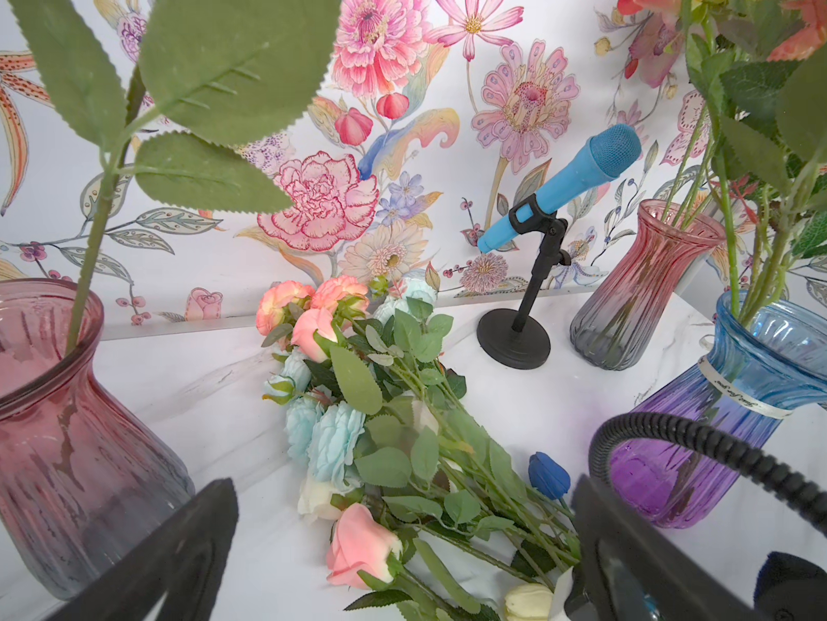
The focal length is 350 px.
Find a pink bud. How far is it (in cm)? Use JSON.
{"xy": [354, 126], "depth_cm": 41.7}
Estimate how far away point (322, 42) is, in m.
0.101
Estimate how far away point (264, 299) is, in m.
0.400
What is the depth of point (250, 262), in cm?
48.3
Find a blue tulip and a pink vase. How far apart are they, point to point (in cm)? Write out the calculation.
Blue tulip: at (547, 475), depth ~ 35.0 cm
Pink vase: at (612, 326), depth ~ 49.2 cm
Difference across the image ~ 19.9 cm
Depth difference = 49.2 - 35.0 = 14.2 cm
Distance = sqrt(difference across the image**2 + depth difference**2) = sqrt(19.9**2 + 14.2**2) = 24.4 cm
